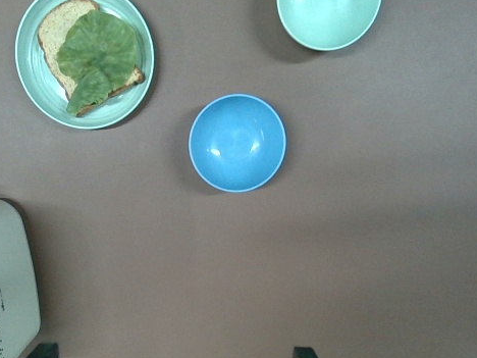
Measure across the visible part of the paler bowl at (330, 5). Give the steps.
True size ≈ 13.2 cm
Edge pixels: (277, 10), (378, 10)
Size in the image = 378 - 277 = 101 px
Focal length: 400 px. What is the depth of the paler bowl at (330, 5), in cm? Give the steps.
Distance = focal length * true size / size in the image = 400 * 13.2 / 101 = 52.3 cm
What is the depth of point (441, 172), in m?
0.604
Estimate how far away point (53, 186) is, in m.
0.623
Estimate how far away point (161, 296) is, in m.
0.660
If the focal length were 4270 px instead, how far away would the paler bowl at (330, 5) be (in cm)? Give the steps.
Distance = focal length * true size / size in the image = 4270 * 13.2 / 101 = 558.1 cm
